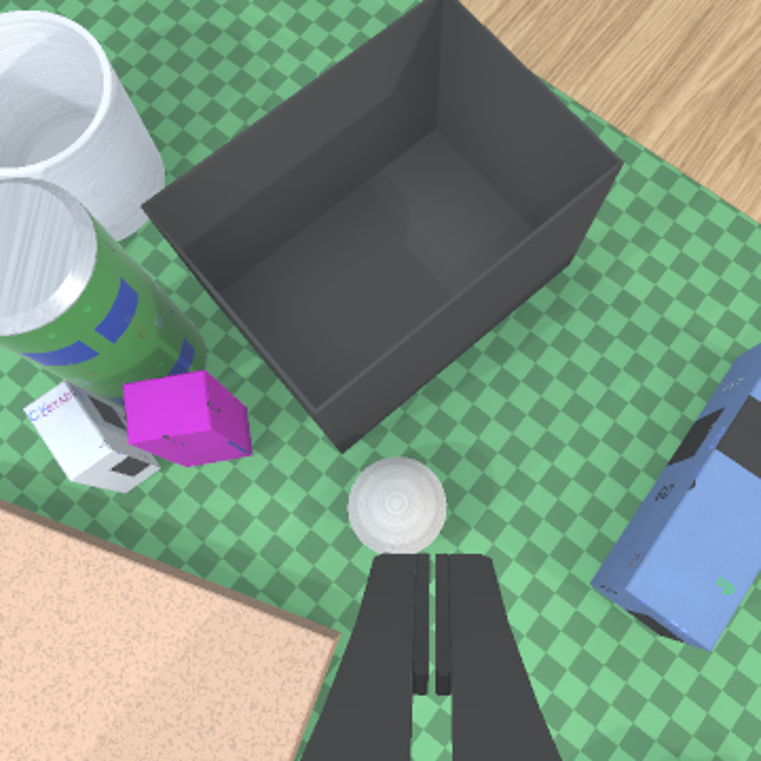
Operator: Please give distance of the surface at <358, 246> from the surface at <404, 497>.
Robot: 0.14 m.
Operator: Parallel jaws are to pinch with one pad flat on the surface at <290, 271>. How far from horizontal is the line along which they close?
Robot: 90 deg.
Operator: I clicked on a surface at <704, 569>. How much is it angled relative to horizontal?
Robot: 0 deg.
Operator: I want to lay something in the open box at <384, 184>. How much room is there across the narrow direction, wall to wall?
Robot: 0.10 m.
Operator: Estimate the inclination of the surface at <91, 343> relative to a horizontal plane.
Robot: 90 deg.
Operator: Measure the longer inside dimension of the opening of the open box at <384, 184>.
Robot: 0.15 m.
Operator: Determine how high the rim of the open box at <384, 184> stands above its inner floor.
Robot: 0.10 m.
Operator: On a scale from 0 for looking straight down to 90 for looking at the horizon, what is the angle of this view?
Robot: 14 deg.
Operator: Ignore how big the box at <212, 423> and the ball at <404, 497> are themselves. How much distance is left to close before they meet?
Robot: 0.05 m.
